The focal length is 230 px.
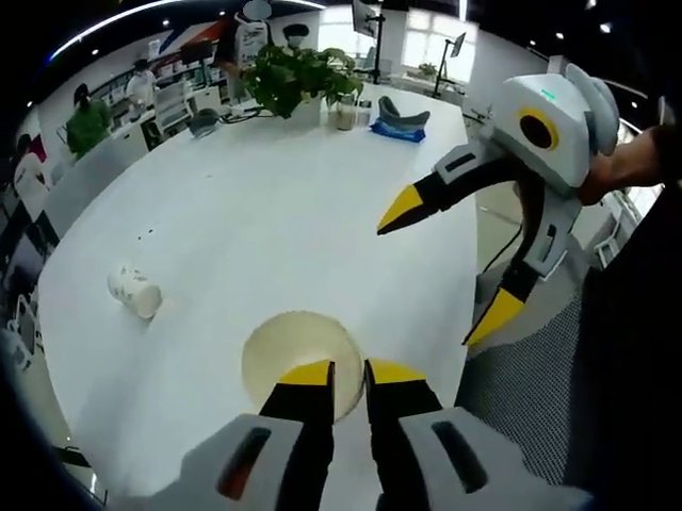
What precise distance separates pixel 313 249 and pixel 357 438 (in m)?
0.26

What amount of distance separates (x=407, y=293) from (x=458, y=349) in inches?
4.24

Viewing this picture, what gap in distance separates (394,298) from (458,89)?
3403 mm

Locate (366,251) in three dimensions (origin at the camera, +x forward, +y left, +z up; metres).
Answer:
(0.342, -0.030, 0.005)

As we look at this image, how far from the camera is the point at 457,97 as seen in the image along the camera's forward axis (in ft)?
7.30

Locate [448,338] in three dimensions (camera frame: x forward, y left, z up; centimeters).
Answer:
(26.2, -13.4, -10.9)

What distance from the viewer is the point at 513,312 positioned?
0.12 m

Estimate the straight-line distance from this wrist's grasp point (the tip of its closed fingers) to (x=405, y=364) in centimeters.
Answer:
15.9

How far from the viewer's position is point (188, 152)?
563mm

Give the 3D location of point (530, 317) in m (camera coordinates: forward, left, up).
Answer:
(0.220, -0.248, -0.085)

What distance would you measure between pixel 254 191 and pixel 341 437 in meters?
0.44

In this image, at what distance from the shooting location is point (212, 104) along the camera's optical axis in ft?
6.80

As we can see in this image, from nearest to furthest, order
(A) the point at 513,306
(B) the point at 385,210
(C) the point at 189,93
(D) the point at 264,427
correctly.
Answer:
(D) the point at 264,427 < (A) the point at 513,306 < (B) the point at 385,210 < (C) the point at 189,93

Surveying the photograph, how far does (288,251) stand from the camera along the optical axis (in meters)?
0.33

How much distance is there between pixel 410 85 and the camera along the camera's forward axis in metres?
2.55

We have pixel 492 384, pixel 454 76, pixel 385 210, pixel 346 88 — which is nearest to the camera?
pixel 492 384

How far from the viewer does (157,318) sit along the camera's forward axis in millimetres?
237

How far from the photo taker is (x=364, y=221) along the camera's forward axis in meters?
0.38

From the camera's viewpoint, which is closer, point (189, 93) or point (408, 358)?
point (408, 358)

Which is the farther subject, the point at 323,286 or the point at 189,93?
the point at 189,93

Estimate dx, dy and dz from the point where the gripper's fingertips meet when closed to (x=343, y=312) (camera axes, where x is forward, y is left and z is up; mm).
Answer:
(154, 1, -22)

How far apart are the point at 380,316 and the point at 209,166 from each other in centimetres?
56.4

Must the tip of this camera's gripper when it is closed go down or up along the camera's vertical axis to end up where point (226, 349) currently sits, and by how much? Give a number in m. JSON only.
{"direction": "down", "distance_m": 0.066}

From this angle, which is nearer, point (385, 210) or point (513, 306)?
point (513, 306)

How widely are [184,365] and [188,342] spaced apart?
3.3cm

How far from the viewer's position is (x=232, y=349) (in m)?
0.23

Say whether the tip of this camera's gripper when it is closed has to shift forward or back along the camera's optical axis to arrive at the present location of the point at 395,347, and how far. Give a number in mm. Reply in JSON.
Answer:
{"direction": "forward", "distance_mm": 129}
